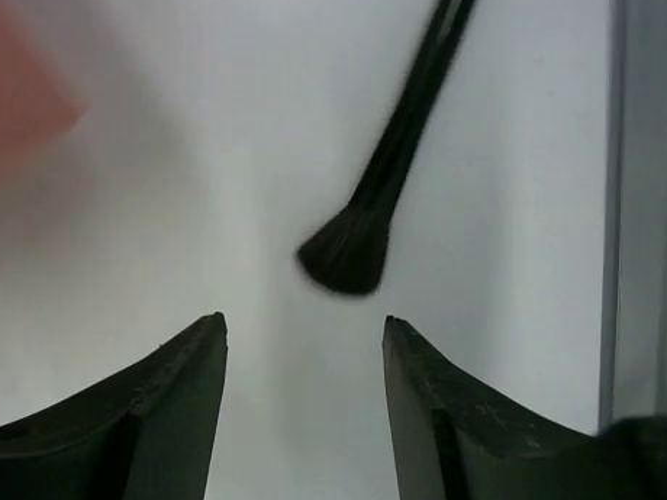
How far does the black brush sit to either side of the jaws?
=> 0.013 m right
How far does the arm still need to advance before the fingertips are even with the black brush?
=> About 0.078 m
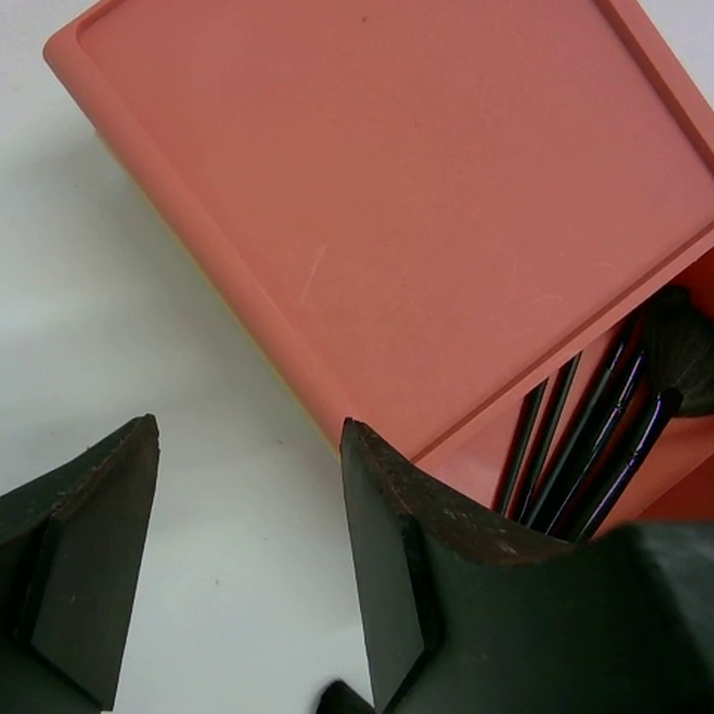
How far does the black makeup brush @ x=696, y=357 sit to either side of the jaws?
=> 0.210 m right
How far does the arm still need to advance before the fingertips are even with the black makeup brush @ x=696, y=357?
=> About 0.095 m
